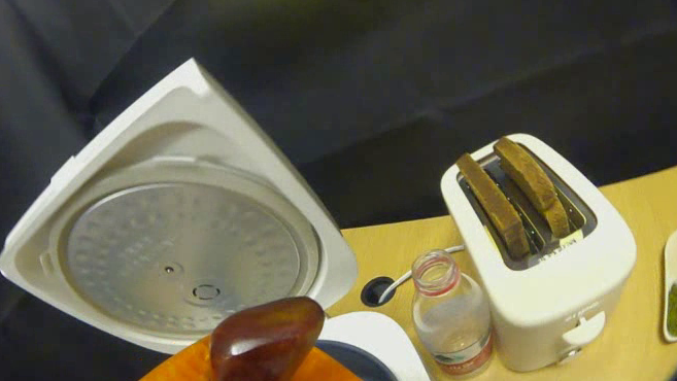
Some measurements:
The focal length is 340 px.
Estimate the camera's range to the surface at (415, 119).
0.46 m
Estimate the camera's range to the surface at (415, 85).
0.42 m
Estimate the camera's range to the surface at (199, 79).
0.13 m
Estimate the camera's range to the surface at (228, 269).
0.20 m
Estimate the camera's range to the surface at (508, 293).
0.22 m
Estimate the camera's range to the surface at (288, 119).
0.49 m
